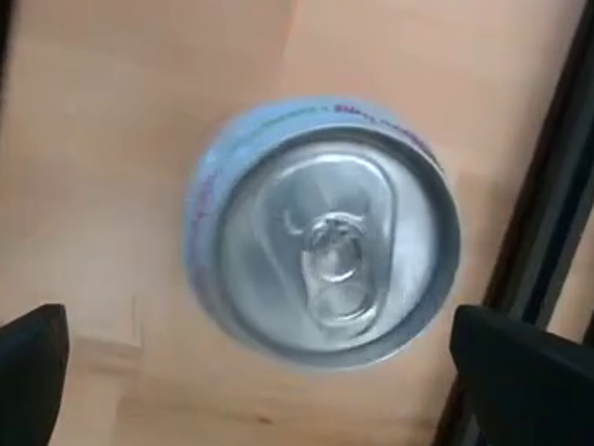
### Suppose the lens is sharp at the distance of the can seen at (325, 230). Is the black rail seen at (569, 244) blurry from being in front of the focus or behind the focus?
Behind the focus.

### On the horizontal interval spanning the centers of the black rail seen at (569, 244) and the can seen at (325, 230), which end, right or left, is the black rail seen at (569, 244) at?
Right.

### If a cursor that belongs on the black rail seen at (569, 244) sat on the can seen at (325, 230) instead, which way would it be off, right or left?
Left.

